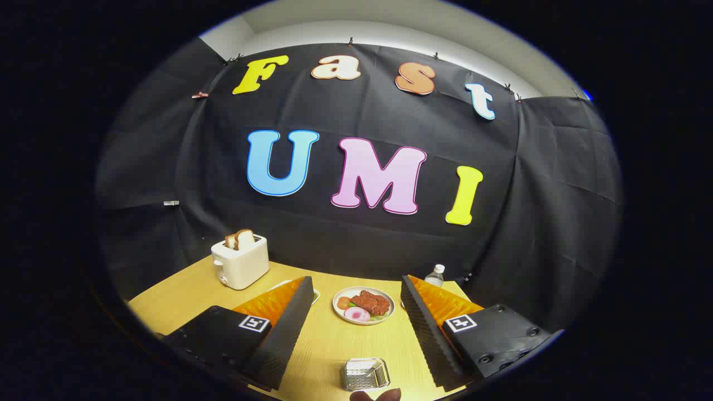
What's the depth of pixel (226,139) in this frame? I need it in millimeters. 631 millimeters.
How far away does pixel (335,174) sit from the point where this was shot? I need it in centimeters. 67.7 centimeters.
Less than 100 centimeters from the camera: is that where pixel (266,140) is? Yep.
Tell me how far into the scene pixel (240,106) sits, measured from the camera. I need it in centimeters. 59.1 centimeters.
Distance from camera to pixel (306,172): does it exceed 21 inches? Yep.
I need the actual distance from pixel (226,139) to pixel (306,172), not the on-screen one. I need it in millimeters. 480 millimeters.
